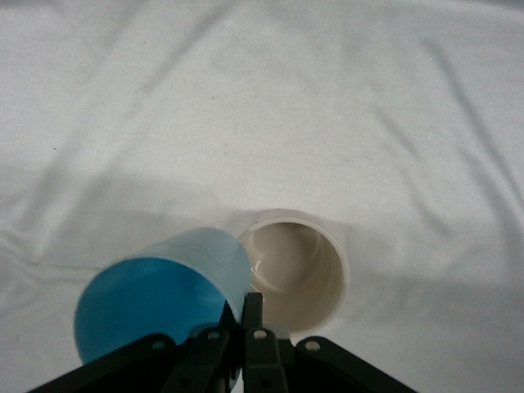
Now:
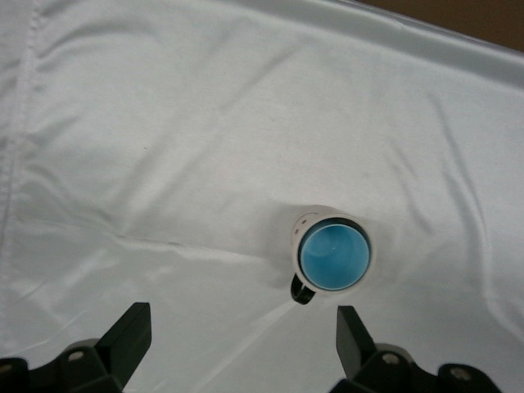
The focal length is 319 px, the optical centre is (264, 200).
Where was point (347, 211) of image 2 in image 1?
[325, 213]
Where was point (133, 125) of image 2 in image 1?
[38, 121]
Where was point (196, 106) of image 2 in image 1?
[114, 89]
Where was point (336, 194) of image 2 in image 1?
[308, 190]
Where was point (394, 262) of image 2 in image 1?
[399, 279]
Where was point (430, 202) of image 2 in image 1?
[443, 192]
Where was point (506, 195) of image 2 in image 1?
out of view
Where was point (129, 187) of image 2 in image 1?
[40, 199]
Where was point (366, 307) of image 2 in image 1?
[365, 344]
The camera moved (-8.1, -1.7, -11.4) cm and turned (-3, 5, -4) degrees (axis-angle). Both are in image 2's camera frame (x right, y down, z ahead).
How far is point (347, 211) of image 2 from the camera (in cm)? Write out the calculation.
Same point in image 1: (325, 213)
Lens distortion: small
With the camera's turn undone = (325, 213) rotated by (3, -5, 4) degrees = (296, 199)
Disparity in x = 296 - 347 = -51 px
Pixels from centre = 296 - 264 = 32 px
Depth = (focal length * move right - pixels from centre * move ahead) / disparity = (319 * (-8.1) - 32 * (-11.4)) / (-51) = (-2583.9 - (-364.8)) / (-51) = -2219.1 / (-51) = 43.5 cm
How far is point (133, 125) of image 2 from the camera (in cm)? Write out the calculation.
Same point in image 1: (38, 121)
Lens distortion: small
With the camera's turn undone = (38, 121) rotated by (3, -5, 4) degrees = (-4, 79)
Disparity in x = -4 - 133 = -137 px
Pixels from centre = -4 - 264 = -268 px
Depth = (focal length * move right - pixels from centre * move ahead) / disparity = (319 * (-8.1) - (-268) * (-11.4)) / (-137) = (-2583.9 - 3055.2) / (-137) = -5639.1 / (-137) = 41.2 cm
